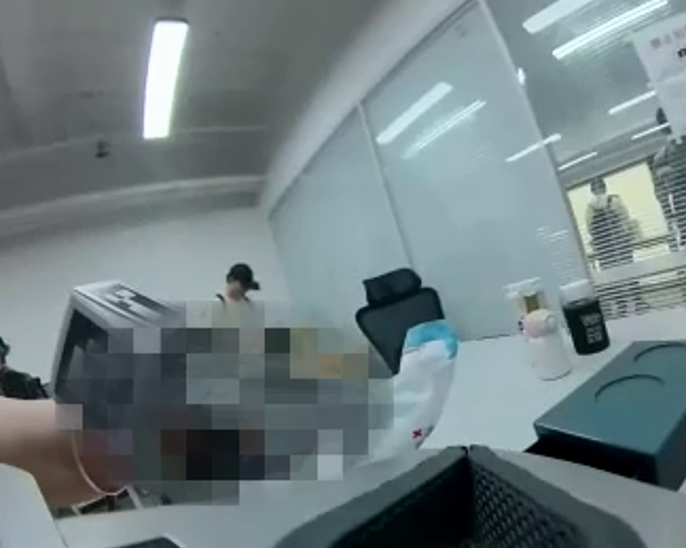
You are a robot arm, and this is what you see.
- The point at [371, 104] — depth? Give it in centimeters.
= 209.0
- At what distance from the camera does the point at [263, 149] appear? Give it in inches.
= 146.2
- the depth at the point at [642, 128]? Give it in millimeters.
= 787
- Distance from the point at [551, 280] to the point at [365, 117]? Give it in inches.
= 65.3
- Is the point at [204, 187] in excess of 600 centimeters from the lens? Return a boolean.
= False
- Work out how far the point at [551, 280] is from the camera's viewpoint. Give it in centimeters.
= 125.4
